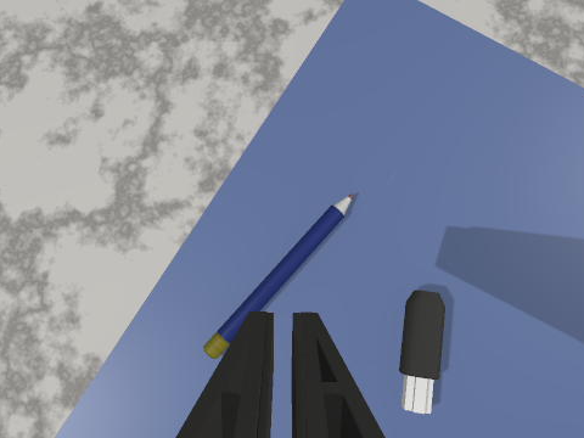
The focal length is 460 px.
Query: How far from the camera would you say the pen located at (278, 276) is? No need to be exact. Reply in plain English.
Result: The depth is 215mm.
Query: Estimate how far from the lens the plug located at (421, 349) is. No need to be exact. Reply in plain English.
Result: The camera is 204mm from the plug located at (421, 349).
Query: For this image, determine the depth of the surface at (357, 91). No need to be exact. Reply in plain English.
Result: The camera is 240mm from the surface at (357, 91).
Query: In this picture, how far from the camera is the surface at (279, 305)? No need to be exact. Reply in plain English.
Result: That's 221mm.
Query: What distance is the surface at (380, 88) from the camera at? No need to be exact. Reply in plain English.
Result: It's roughly 240mm from the lens.
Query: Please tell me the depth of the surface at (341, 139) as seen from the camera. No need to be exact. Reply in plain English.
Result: Somewhere near 235mm.
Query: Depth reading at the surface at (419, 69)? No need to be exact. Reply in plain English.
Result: Depth: 241mm.
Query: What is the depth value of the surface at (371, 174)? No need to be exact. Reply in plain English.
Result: 232mm, roughly.
